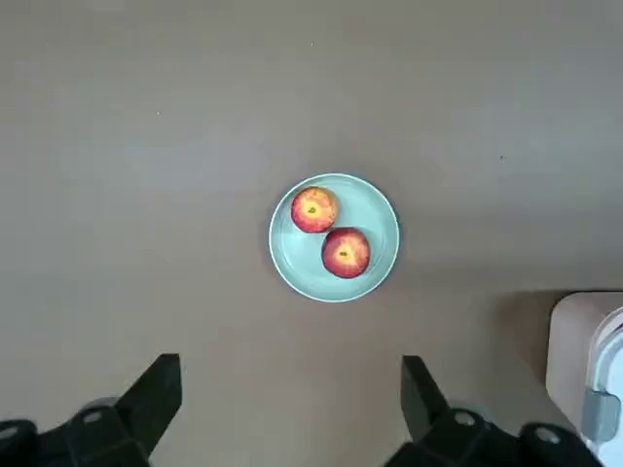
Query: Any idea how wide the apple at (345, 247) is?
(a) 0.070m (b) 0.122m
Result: a
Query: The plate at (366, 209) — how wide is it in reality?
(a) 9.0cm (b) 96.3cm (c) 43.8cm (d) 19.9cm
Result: d
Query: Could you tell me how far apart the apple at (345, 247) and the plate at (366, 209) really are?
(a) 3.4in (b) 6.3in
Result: a
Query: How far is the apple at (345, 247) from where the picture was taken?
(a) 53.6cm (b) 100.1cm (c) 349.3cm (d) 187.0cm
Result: a
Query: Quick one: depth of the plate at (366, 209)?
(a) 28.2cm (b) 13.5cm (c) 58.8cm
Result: c
